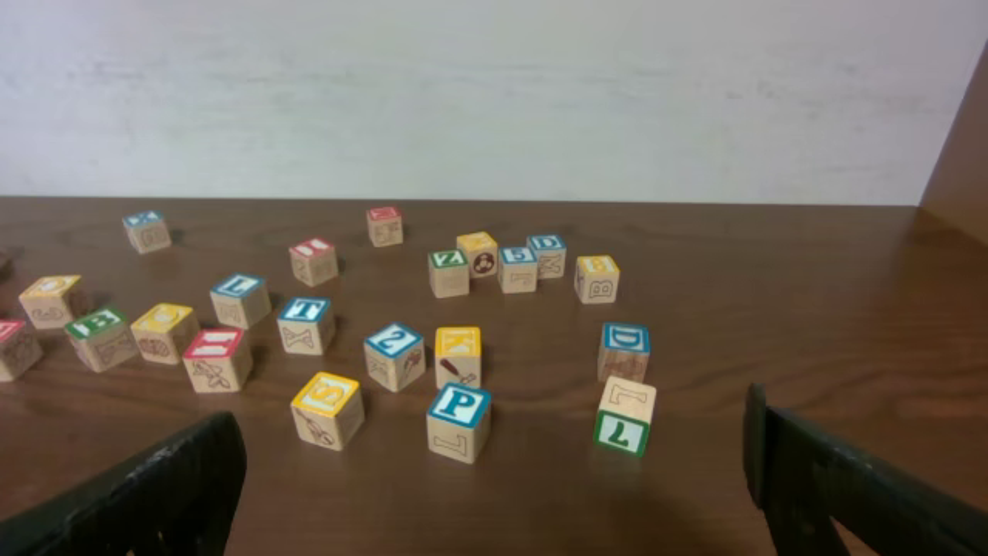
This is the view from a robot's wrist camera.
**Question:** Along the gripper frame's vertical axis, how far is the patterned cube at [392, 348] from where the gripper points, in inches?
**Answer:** down: 4.4 in

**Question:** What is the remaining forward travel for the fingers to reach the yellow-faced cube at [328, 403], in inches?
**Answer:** 6.3 in

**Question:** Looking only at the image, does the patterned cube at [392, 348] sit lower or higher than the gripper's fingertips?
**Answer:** higher

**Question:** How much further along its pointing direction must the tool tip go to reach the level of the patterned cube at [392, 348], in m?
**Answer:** 0.210 m

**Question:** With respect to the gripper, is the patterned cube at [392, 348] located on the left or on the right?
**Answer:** left

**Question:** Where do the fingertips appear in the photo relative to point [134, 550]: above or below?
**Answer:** above

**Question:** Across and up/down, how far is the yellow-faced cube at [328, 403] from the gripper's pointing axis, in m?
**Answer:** left: 0.094 m, then down: 0.116 m

